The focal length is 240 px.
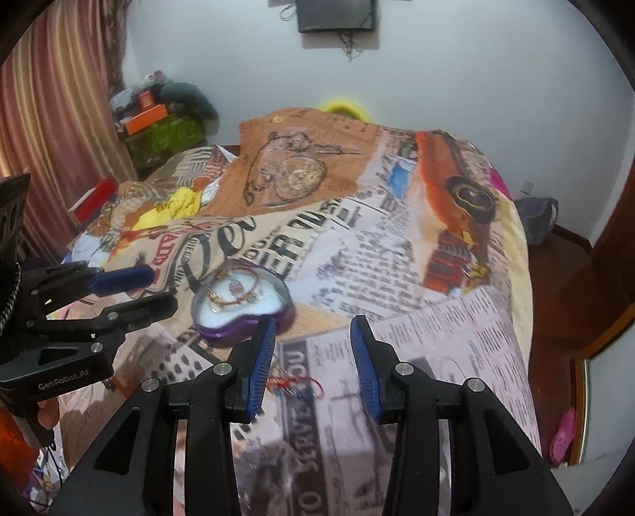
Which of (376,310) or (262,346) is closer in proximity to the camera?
(262,346)

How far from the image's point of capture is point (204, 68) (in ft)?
3.77

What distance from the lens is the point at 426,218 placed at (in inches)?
17.03

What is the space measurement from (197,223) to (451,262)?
1.511 feet

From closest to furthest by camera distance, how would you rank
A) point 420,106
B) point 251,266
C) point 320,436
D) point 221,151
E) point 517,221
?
point 320,436
point 251,266
point 517,221
point 221,151
point 420,106

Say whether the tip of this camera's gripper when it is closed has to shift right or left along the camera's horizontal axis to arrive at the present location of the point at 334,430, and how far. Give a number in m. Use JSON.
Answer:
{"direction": "right", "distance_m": 0.019}

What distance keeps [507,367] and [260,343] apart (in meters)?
0.24

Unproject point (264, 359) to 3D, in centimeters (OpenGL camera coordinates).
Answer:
(-1.8, -4.0, -9.4)

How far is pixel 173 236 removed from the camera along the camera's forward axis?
35.2 centimetres

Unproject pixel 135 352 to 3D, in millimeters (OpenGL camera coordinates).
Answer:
(-188, -97, -203)

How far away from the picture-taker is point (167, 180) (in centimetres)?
93.3

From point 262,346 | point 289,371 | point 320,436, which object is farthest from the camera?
point 289,371

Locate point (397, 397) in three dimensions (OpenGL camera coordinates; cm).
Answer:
(2.8, -4.3, -6.6)

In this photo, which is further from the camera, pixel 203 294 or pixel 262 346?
pixel 203 294

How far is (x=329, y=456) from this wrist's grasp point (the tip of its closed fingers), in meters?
0.11

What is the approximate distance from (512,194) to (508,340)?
1.51 m

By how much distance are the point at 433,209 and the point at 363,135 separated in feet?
1.07

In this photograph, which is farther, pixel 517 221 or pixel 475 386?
pixel 517 221

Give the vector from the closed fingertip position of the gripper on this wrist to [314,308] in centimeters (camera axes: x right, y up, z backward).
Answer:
(0.4, -1.2, -12.8)

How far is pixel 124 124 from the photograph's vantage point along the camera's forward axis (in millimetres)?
1074

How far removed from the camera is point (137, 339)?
21.7 centimetres

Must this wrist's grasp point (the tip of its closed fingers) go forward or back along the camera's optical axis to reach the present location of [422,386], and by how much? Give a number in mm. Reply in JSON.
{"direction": "back", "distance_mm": 63}

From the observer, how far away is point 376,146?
0.62 meters

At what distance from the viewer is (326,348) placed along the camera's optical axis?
22.3 cm

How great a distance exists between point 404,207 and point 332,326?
0.907 feet

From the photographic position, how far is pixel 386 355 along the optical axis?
8.6 centimetres

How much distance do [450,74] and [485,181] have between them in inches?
33.80
